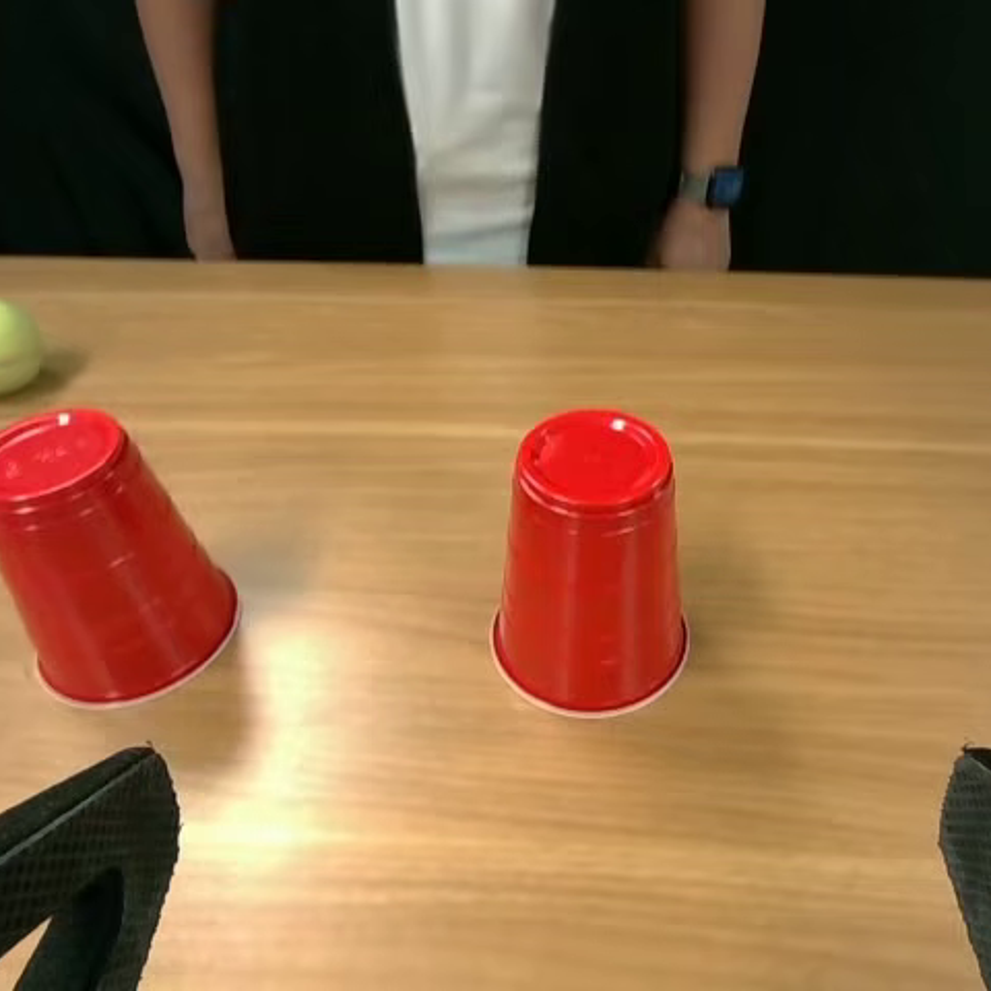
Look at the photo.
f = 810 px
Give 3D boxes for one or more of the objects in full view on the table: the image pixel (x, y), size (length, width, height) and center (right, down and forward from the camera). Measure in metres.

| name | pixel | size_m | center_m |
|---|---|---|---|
| red plastic cup | [589, 622] | [0.075, 0.073, 0.112] | [0.039, 0.037, 0.343] |

